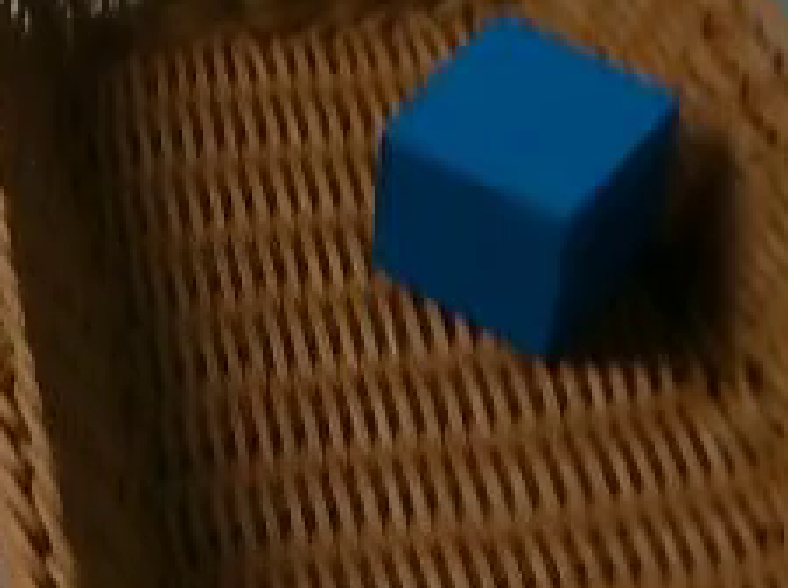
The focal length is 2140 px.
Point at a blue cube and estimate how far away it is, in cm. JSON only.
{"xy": [523, 166], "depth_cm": 46.8}
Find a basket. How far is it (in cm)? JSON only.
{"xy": [765, 551], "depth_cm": 46.2}
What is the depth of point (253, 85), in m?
0.569
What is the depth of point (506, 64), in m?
0.490
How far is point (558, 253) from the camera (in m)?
0.466
